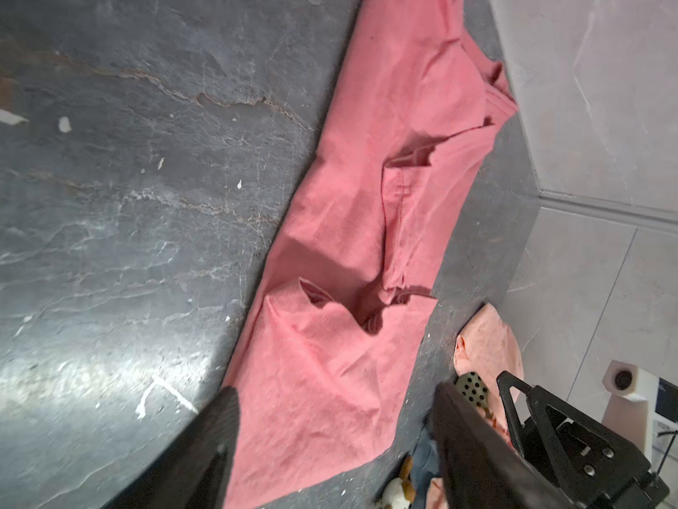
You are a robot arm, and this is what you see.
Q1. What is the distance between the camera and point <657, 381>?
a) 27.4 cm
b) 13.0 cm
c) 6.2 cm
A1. a) 27.4 cm

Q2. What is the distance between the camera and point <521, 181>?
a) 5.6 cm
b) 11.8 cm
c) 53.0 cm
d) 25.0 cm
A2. c) 53.0 cm

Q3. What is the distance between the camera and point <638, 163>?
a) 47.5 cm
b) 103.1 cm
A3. a) 47.5 cm

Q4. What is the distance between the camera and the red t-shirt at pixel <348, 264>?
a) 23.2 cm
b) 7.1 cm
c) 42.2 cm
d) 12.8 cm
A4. a) 23.2 cm

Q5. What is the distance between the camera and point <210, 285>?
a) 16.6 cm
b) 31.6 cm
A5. a) 16.6 cm

